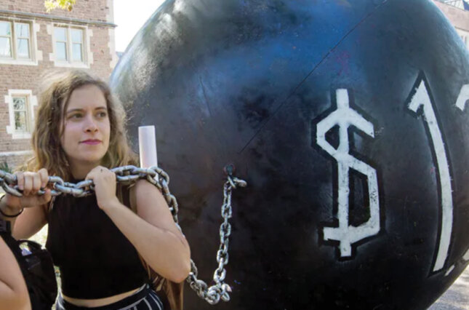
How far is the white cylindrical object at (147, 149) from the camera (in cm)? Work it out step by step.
Endpoints: (145, 125), (149, 168)
Physical size ≈ 17.3 cm
Apparent size = √((149 - 145)² + (168 - 125)²) = 43 px
Focal length ≈ 480 px
Distance = focal length · physical size / apparent size = 480 · 17.3 / 43 = 193.1 cm
